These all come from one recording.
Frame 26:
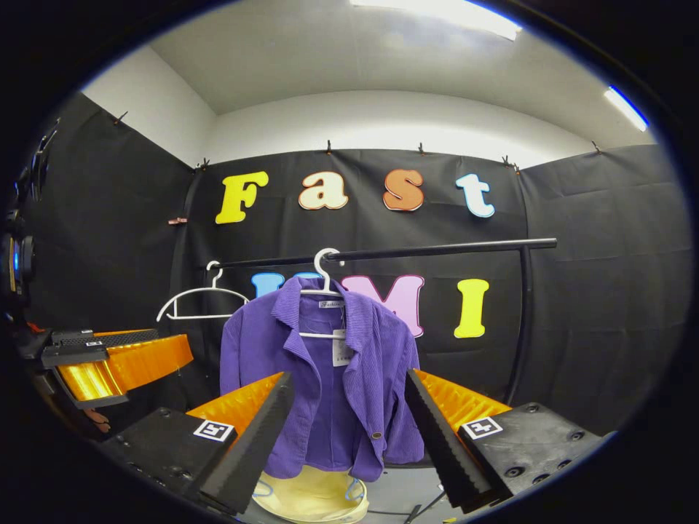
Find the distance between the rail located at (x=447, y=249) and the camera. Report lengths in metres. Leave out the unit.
0.359
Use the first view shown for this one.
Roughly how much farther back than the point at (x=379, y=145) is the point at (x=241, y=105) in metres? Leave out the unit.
0.291
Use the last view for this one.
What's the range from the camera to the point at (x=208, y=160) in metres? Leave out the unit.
1.096
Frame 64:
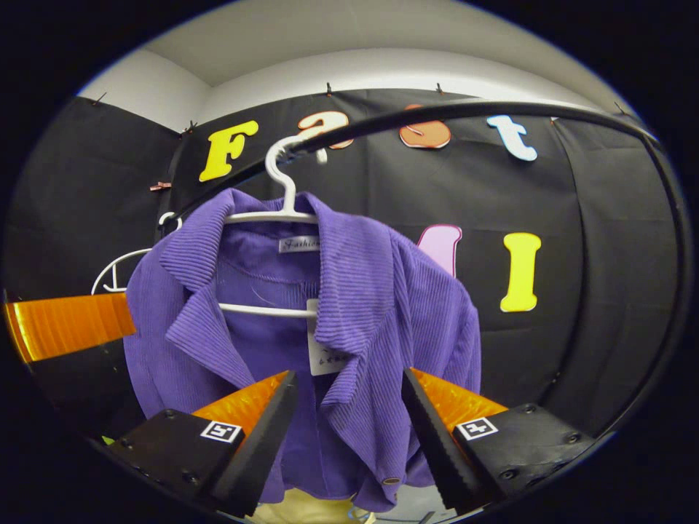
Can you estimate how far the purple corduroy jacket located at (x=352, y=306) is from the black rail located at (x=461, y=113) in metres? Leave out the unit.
0.184
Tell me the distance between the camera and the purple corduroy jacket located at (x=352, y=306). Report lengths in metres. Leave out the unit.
0.162
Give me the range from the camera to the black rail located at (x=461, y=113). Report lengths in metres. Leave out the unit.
0.123
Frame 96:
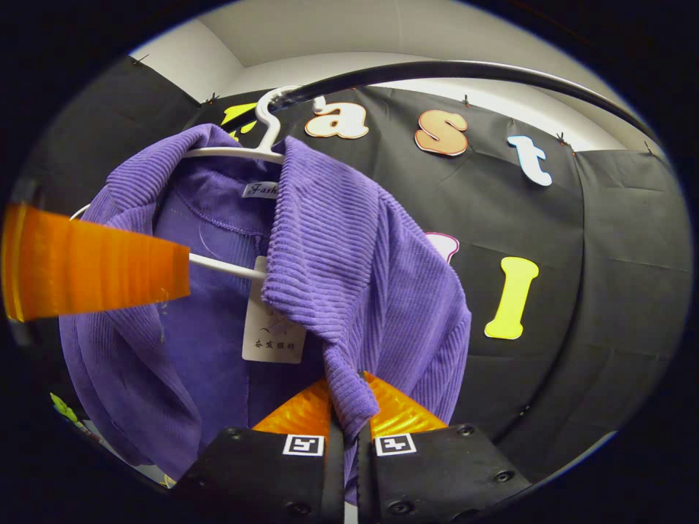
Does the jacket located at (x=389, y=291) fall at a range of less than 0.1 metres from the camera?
No.
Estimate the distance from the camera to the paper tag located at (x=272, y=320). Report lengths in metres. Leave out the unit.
0.154
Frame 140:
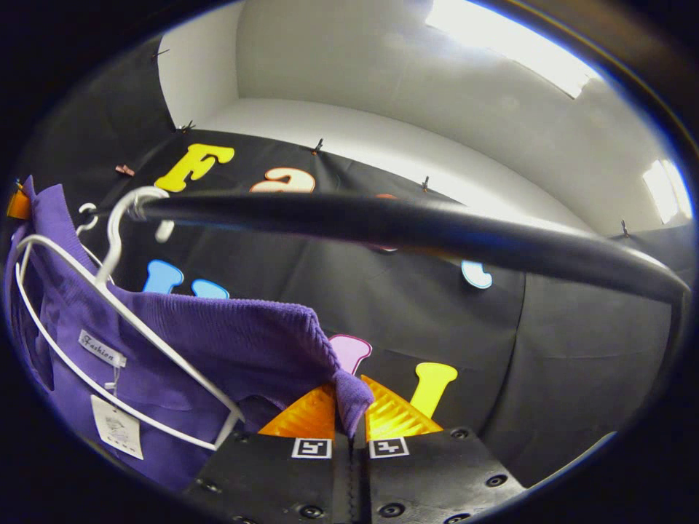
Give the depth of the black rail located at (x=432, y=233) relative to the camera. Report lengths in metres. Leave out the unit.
0.060
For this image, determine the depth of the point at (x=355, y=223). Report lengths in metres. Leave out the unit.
0.066
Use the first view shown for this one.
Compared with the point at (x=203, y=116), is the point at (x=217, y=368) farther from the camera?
No.
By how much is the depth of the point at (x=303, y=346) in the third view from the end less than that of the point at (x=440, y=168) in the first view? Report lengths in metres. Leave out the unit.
0.830
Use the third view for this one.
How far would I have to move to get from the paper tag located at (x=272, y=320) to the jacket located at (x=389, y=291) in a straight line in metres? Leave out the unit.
0.085
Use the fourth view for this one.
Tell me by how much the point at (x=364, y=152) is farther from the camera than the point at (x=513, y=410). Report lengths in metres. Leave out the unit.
0.636
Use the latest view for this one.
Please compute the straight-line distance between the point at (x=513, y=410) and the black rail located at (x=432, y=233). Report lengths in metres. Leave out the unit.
1.030
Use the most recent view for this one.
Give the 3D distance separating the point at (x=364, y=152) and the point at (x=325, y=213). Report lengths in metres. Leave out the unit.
1.320
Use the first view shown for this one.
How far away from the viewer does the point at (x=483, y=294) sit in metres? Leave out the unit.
0.917
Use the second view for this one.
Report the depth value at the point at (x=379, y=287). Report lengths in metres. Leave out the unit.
0.181
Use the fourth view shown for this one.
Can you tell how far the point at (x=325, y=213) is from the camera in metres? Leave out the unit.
0.068
